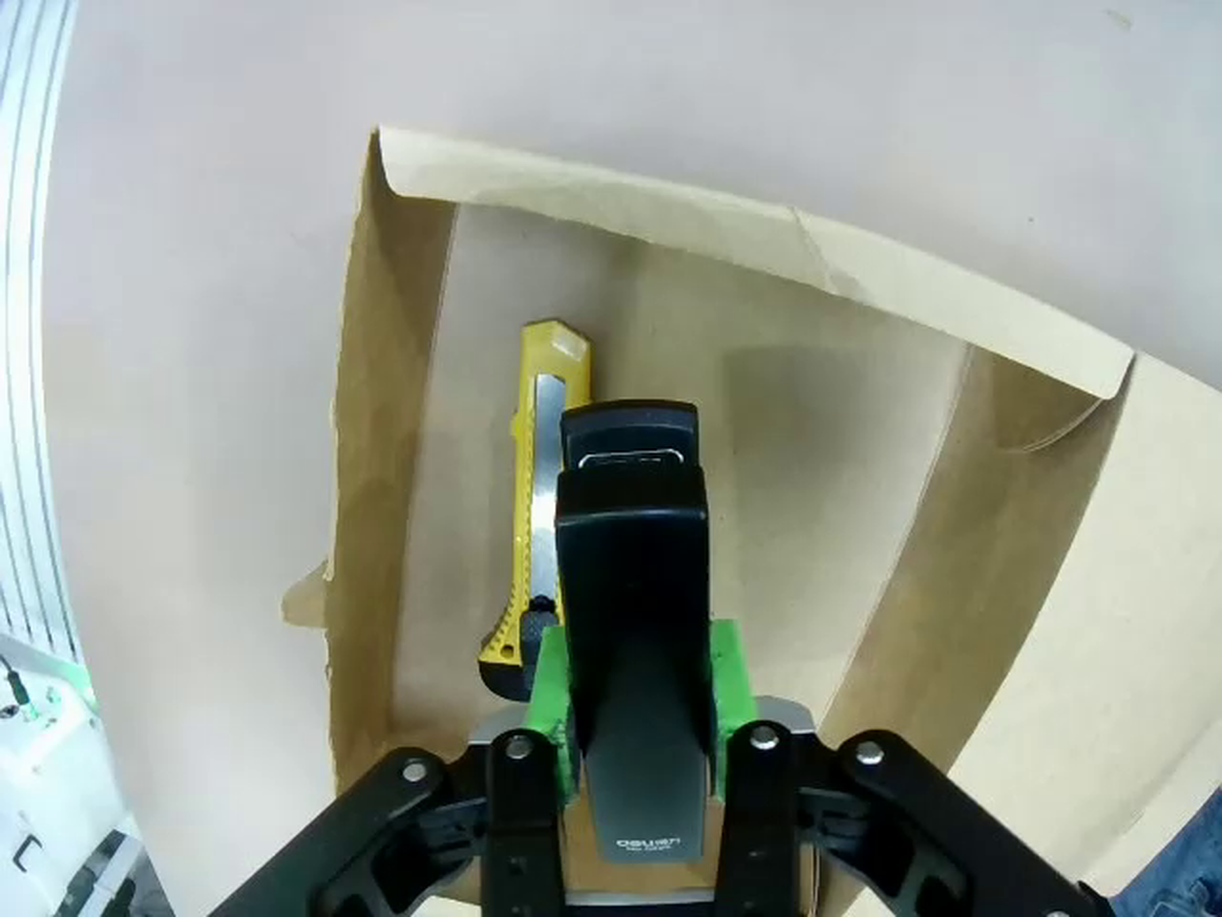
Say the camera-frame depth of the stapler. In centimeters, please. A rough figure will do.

12 cm.

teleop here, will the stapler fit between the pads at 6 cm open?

Yes.

